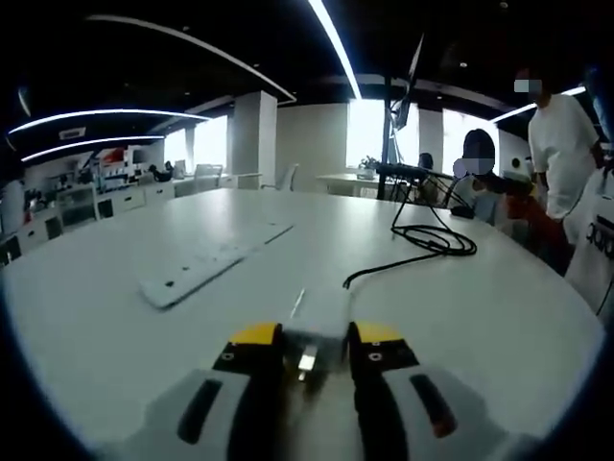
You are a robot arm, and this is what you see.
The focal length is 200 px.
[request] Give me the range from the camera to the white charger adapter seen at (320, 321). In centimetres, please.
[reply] About 9.9 cm from the camera.
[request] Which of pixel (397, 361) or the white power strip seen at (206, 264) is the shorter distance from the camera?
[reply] Pixel (397, 361), it seems.
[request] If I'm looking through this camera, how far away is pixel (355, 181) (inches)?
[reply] About 80.1 in.
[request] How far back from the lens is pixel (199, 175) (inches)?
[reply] About 81.7 in from the camera.
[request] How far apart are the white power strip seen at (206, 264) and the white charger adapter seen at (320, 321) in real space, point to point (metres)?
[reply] ~0.177 m
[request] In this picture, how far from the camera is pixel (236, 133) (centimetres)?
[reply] Maybe 398.9 cm.
